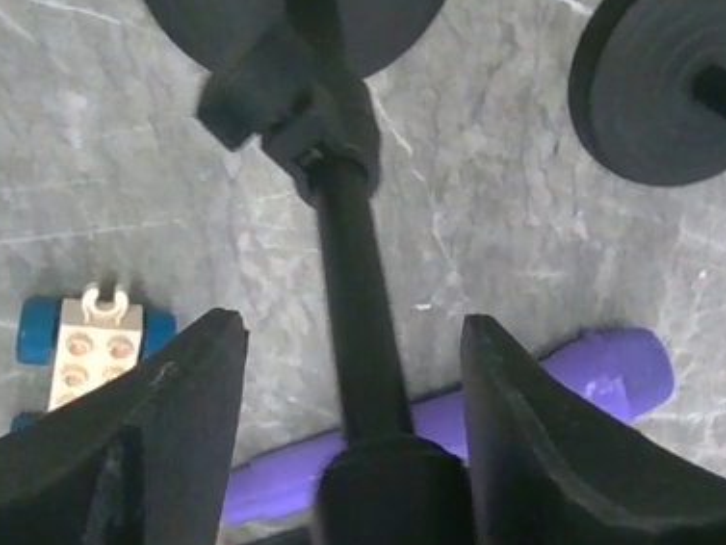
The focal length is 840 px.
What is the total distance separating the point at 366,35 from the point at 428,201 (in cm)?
10.0

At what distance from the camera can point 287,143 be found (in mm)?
178

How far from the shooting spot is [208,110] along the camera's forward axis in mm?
174

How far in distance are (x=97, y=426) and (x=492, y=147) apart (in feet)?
0.966

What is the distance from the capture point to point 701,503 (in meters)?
0.071

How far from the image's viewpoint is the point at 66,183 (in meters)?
0.330

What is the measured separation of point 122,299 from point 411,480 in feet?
0.818

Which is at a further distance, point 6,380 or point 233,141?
point 6,380

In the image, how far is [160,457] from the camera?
10.1cm

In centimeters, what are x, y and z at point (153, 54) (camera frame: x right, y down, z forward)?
(-7.8, -8.2, 31.0)

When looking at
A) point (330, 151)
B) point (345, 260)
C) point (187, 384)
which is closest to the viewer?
point (187, 384)

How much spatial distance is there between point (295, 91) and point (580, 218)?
251mm

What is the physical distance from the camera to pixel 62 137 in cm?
32.0

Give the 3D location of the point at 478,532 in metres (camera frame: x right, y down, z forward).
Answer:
(0.017, 0.038, 0.124)

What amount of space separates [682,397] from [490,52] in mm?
259

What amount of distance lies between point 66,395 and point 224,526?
148 mm

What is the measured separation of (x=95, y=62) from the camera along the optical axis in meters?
0.307

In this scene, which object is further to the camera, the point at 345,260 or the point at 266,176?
the point at 266,176

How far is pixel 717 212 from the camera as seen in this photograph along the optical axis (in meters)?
0.417

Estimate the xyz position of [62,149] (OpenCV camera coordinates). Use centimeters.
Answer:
(-11.6, -4.8, 32.2)

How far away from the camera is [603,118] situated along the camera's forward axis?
0.354m

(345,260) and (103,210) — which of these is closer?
(345,260)

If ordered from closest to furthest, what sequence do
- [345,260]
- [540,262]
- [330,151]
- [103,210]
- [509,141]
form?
[345,260], [330,151], [103,210], [509,141], [540,262]
